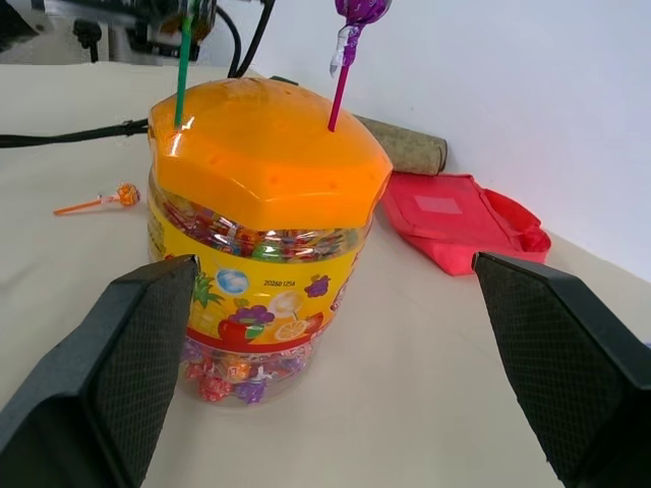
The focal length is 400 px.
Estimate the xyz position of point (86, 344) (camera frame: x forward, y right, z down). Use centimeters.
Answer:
(6.0, -3.5, 1.6)

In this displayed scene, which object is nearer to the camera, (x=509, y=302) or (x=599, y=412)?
(x=599, y=412)

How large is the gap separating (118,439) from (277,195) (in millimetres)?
131

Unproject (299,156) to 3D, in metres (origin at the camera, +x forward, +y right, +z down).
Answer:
(0.190, -0.008, -0.040)

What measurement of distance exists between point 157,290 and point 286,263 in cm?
13.2

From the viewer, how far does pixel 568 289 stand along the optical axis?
71mm

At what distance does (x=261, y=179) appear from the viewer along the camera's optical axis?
0.592ft

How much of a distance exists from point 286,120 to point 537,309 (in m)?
0.157

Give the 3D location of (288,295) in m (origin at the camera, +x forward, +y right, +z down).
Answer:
(0.222, -0.016, 0.031)

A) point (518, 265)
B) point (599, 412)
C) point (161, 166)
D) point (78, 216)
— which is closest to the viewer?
point (599, 412)

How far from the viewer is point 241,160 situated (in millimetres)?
182

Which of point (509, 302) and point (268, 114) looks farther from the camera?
point (268, 114)

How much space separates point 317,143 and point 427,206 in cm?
41.8

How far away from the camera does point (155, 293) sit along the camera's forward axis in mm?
74

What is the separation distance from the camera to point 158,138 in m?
0.196

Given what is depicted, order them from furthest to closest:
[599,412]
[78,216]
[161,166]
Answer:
[78,216], [161,166], [599,412]

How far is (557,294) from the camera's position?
70 millimetres

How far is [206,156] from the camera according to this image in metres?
0.184

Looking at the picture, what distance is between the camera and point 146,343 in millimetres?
70

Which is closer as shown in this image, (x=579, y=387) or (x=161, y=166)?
(x=579, y=387)

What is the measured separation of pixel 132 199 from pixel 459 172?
580 millimetres

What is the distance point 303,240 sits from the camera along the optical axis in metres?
0.203
